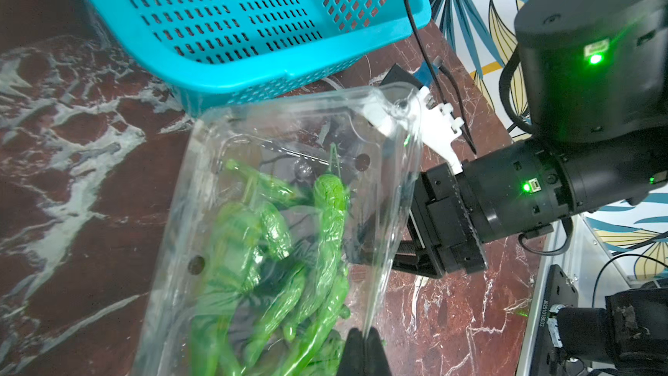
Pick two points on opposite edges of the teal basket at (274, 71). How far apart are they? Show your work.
True size: about 19.6 cm
Edge pixels: (116, 38), (405, 38)
Apparent size = 405 - 116 = 289 px
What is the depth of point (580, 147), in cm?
15.0
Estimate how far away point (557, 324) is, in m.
0.373
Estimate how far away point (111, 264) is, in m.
0.163
